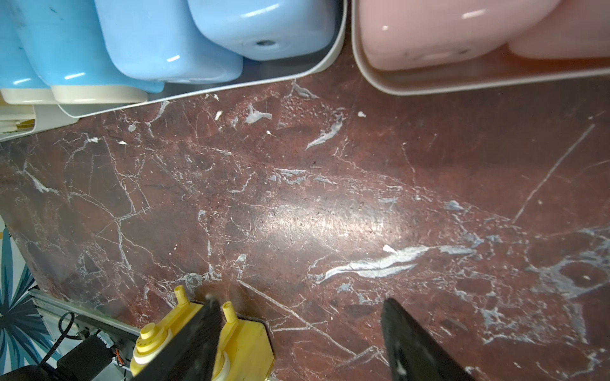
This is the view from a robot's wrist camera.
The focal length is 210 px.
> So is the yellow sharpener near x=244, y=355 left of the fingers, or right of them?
It's left for the yellow sharpener near x=244, y=355.
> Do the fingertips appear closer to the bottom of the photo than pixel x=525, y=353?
No.
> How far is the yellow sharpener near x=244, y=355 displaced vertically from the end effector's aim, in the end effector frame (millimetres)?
155 mm down in the tool frame.
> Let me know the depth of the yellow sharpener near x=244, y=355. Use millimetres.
Maybe 221 mm.
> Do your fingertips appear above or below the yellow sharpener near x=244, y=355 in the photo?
In the photo, the fingertips are above the yellow sharpener near x=244, y=355.
